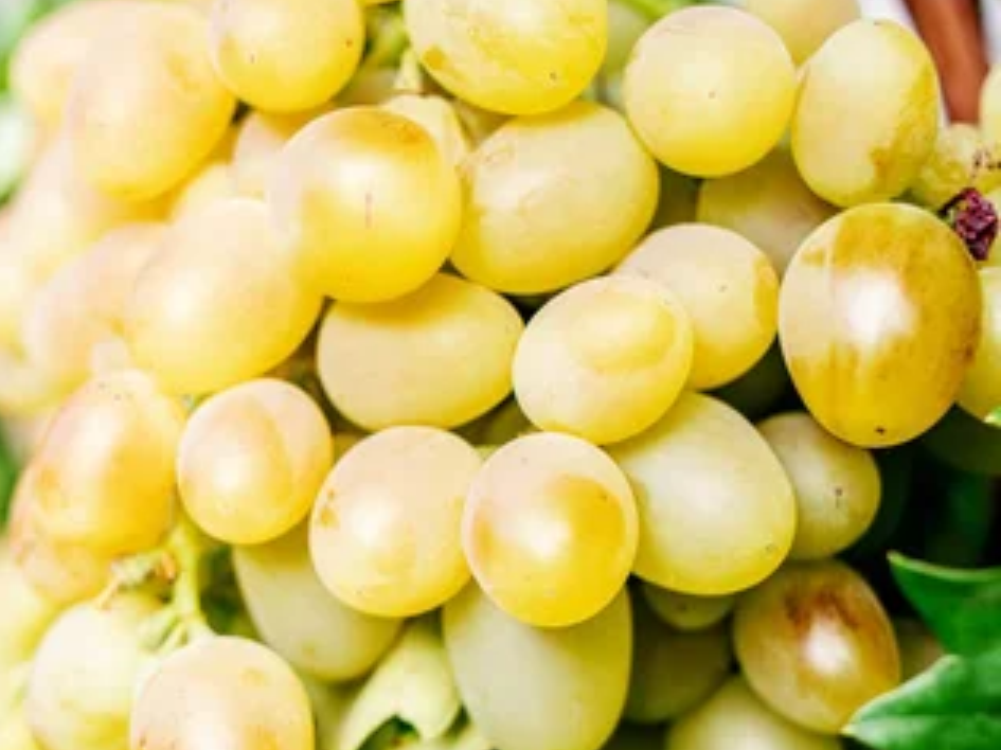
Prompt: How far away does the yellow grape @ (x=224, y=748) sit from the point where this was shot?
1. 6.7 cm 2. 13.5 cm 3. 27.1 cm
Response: 3.

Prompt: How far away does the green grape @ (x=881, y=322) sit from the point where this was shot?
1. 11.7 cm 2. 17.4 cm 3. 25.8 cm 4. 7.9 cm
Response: 3.

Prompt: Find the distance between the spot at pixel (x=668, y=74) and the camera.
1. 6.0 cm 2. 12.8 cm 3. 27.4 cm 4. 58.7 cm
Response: 3.

